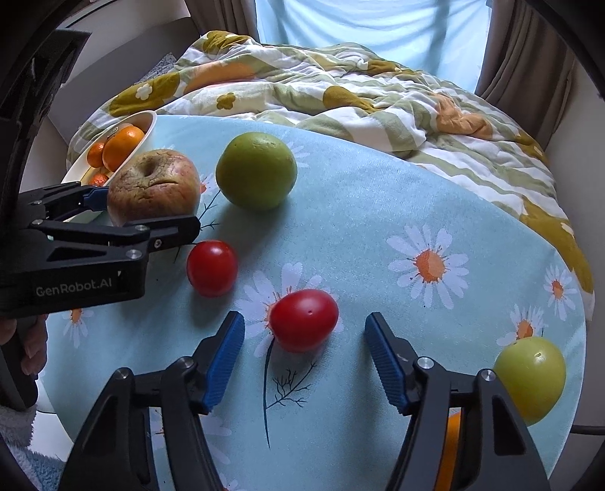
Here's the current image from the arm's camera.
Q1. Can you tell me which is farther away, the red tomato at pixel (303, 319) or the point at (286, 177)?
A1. The point at (286, 177), it's more distant.

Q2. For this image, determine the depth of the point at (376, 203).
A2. Looks like 15.9 cm.

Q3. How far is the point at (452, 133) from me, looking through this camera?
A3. About 48.0 cm from the camera.

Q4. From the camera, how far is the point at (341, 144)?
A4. It's roughly 19.2 cm from the lens.

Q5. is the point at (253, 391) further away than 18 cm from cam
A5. no

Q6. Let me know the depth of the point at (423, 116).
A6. It's 44.7 cm away.

